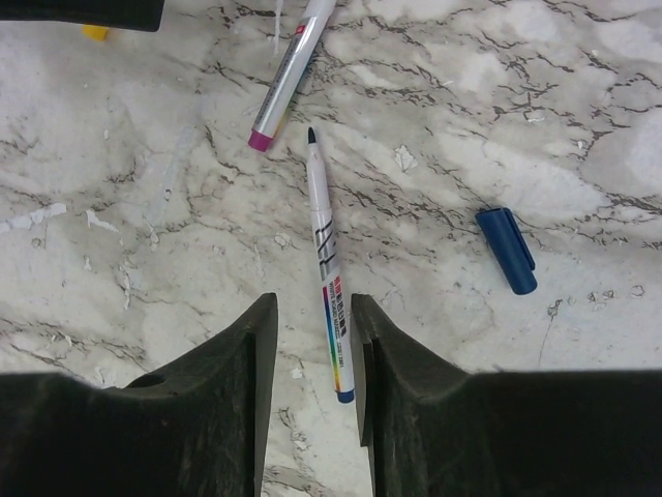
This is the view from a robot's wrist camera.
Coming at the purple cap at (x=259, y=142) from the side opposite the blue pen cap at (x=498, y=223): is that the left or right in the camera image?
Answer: left
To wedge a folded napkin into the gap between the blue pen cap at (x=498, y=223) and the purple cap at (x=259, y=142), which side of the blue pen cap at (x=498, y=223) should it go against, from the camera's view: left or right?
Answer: left
